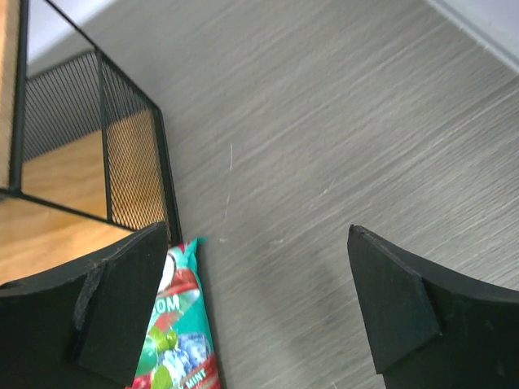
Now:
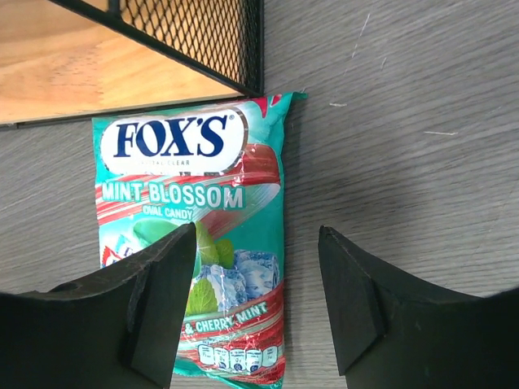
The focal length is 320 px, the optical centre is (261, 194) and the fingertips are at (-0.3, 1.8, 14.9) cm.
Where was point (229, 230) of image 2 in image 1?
[173, 325]
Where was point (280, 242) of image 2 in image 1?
[206, 325]
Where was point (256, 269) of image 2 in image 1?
[193, 345]
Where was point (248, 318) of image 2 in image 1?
[194, 384]
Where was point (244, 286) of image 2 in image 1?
[187, 359]
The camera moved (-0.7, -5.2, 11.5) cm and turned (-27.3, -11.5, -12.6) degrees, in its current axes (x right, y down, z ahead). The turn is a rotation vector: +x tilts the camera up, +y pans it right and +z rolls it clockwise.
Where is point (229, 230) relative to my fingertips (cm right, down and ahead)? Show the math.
Match in image 1: (173, 325)
Lens distortion: small
Without the rotation = (173, 325) rotated by (27.3, 11.5, 12.6) degrees = (235, 152)
Shift in y = 152 - 230 = -78 px
Pixels from centre = 152 - 194 = -42 px
Depth = (focal length * move down - pixels from centre * move ahead) / shift = (320 * (-5.2) - (-42) * 11.5) / (-78) = (-1664 - (-483)) / (-78) = -1181 / (-78) = 15.1 cm
Right of the camera = (x - centre x) * depth / focal length = (229 - 261) * 15.1 / 320 = -1.5 cm
Down from the camera = (y - centre y) * depth / focal length = (230 - 194) * 15.1 / 320 = 1.7 cm
From the fingertips = (right, down, depth) - fingertips = (-1.5, 1.7, 15.1) - (-0.3, 1.8, 14.9) = (-1.2, -0.1, 0.2) cm
Would closing now pinch that exact spot? yes
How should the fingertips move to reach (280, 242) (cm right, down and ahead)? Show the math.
Match in image 1: (206, 325)
Lens distortion: small
Without the rotation = (206, 325) rotated by (27.3, 11.5, 12.6) degrees = (264, 159)
Shift in y = 159 - 242 = -83 px
Pixels from centre = 159 - 194 = -35 px
Depth = (focal length * move down - pixels from centre * move ahead) / shift = (320 * (-5.2) - (-35) * 11.5) / (-83) = (-1664 - (-402.5)) / (-83) = -1261.5 / (-83) = 15.2 cm
Right of the camera = (x - centre x) * depth / focal length = (280 - 261) * 15.2 / 320 = 0.9 cm
Down from the camera = (y - centre y) * depth / focal length = (242 - 194) * 15.2 / 320 = 2.3 cm
From the fingertips = (right, down, depth) - fingertips = (0.9, 2.3, 15.2) - (-0.3, 1.8, 14.9) = (1.2, 0.5, 0.3) cm
Would closing now pinch that exact spot? yes
